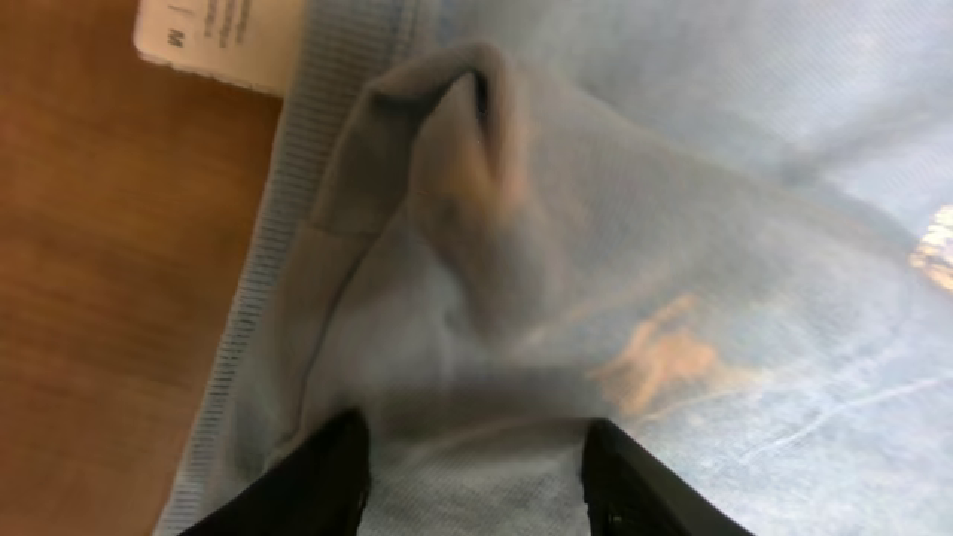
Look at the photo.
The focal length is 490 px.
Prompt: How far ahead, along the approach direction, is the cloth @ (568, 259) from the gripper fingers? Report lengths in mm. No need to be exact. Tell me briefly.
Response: Estimated 10 millimetres.

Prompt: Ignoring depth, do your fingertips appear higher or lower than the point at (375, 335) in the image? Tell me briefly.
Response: In the image, the fingertips appear lower than the point at (375, 335).

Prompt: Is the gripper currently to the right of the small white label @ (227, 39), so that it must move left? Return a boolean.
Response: True

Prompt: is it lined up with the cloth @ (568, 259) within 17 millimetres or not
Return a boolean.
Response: False

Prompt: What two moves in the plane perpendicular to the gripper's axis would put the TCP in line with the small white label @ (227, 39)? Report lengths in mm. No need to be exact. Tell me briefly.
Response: It's 39 millimetres to the left and 72 millimetres up.

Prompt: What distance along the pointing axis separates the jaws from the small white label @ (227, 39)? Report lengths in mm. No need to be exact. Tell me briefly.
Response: 14 millimetres or so.

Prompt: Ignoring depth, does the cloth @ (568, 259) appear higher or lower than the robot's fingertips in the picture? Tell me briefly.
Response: The cloth @ (568, 259) is higher in the picture.

